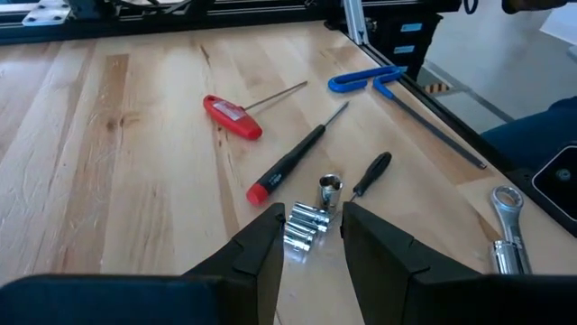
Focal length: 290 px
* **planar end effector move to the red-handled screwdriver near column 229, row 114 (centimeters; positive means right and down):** -7, -1
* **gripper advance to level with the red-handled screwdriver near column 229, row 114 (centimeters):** 18
